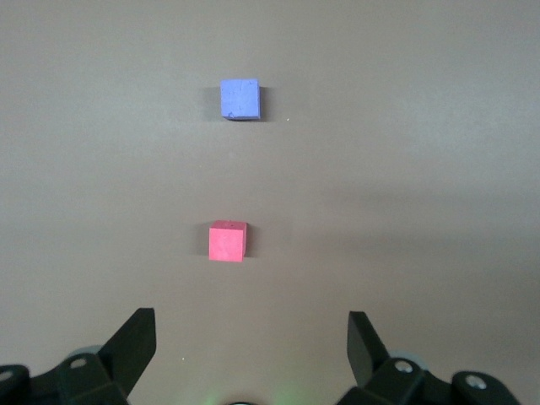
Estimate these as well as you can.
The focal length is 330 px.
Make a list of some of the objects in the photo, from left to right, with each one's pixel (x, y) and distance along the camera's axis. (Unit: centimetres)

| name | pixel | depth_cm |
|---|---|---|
| pink cube | [227, 239] | 57.4 |
| blue cube | [240, 98] | 53.2 |

